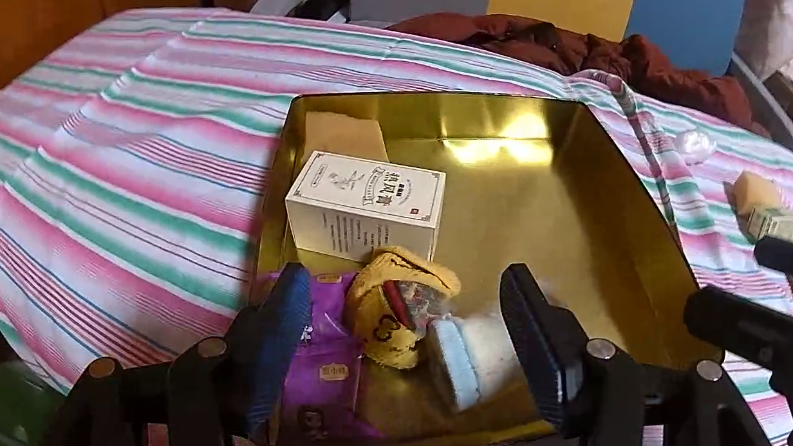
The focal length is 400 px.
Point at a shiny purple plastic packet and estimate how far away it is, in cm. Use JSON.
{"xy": [326, 364], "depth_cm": 17.6}
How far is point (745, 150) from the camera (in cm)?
44.4
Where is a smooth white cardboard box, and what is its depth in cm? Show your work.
Pixel: (366, 207)
Edge pixels: (286, 198), (439, 222)
Size in pixels = √((439 - 286)² + (222 - 198)²) = 155 px
True size ≈ 9.6 cm
Depth = focal length · true size / size in pixels = 400 · 9.6 / 155 = 24.8 cm
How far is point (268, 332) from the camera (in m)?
0.081
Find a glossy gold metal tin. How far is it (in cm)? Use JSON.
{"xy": [627, 230], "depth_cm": 28.6}
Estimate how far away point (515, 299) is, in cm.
10.0
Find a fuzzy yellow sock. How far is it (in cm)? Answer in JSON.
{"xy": [372, 312], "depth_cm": 18.8}
